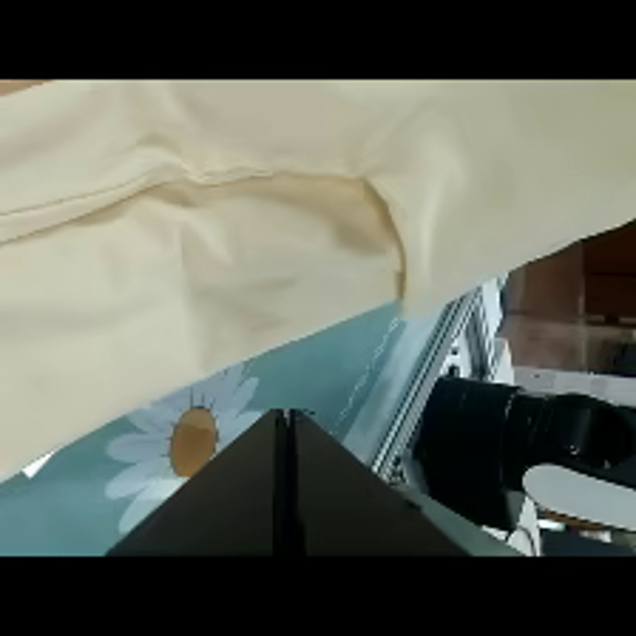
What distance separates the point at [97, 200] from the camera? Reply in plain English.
The point at [97, 200] appears at a camera distance of 283 mm.
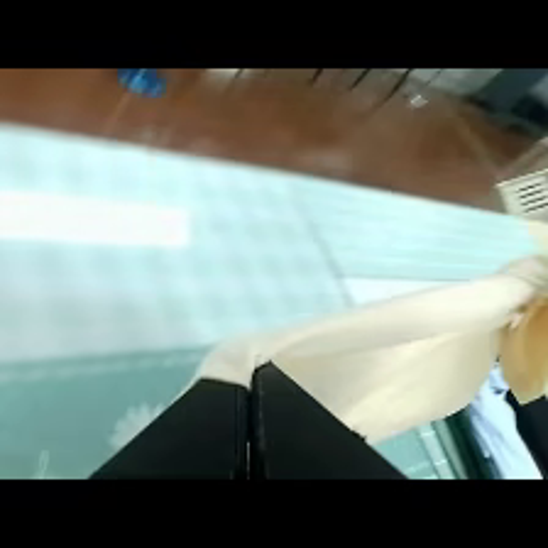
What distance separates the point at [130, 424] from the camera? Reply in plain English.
The point at [130, 424] appears at a camera distance of 656 mm.
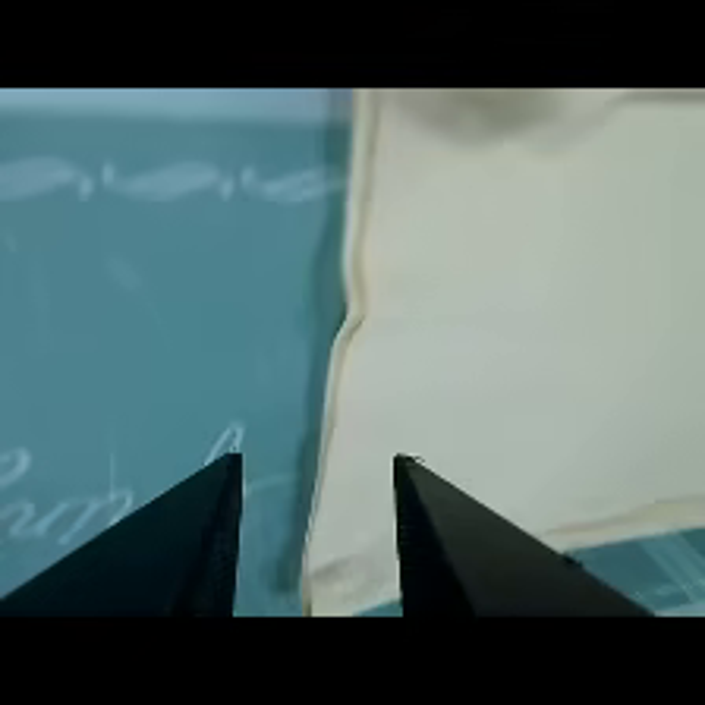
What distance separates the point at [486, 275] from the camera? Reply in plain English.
The point at [486, 275] appears at a camera distance of 247 mm.
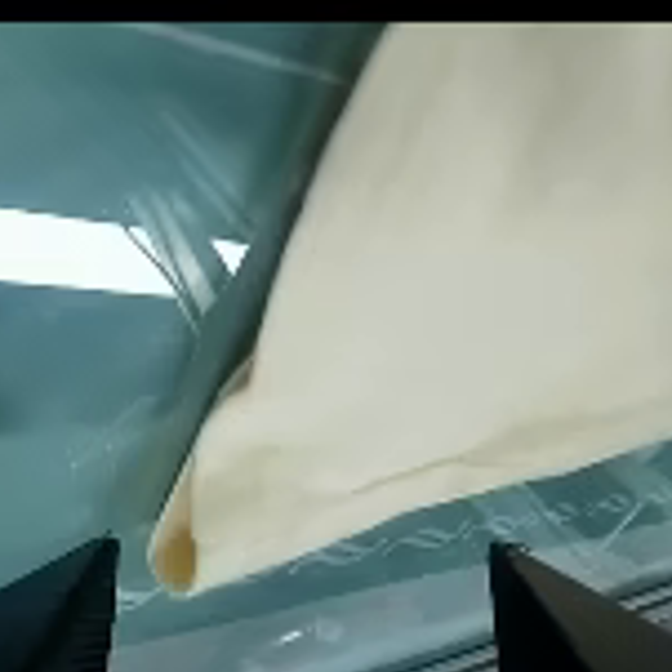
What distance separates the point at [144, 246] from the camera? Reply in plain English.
The point at [144, 246] appears at a camera distance of 164 mm.
